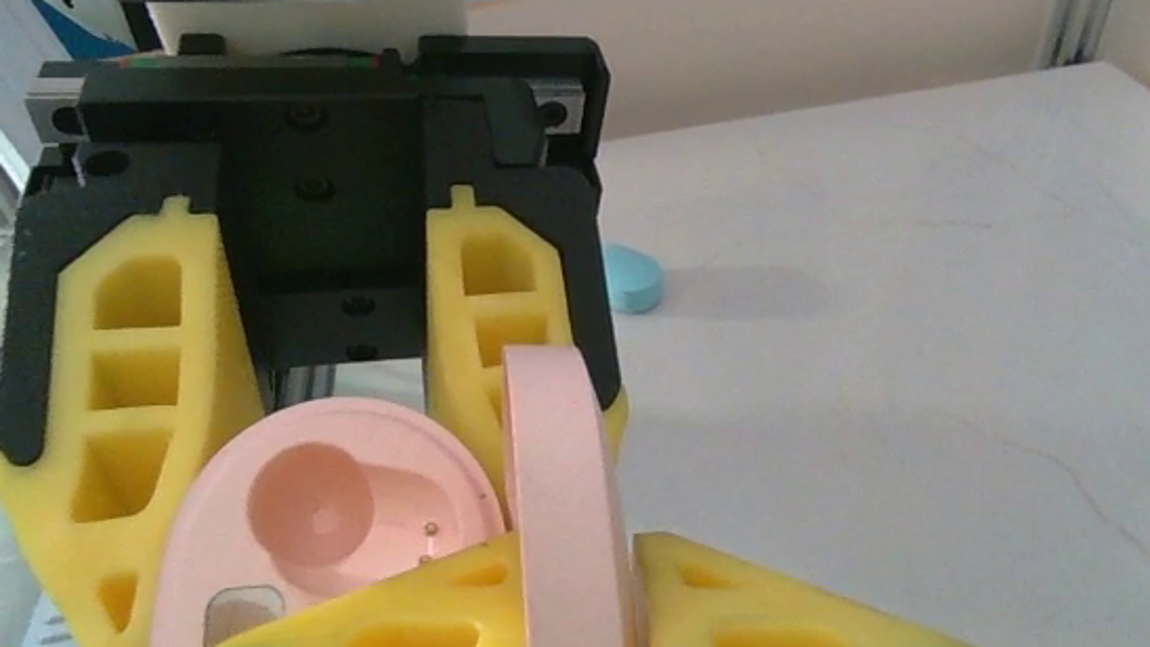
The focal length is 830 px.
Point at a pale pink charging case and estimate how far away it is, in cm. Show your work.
Location: (338, 494)
Endpoints: (159, 586), (456, 439)
Apparent span = √((456 − 159)² + (586 − 439)²) = 331 px
Physical span ≈ 3.7 cm
Distance from the camera = focal length × physical span ÷ apparent span = 830 × 3.7 ÷ 331 = 9.3 cm
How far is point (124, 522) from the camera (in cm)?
9.9
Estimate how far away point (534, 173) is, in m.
0.13
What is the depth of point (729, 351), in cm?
53.2
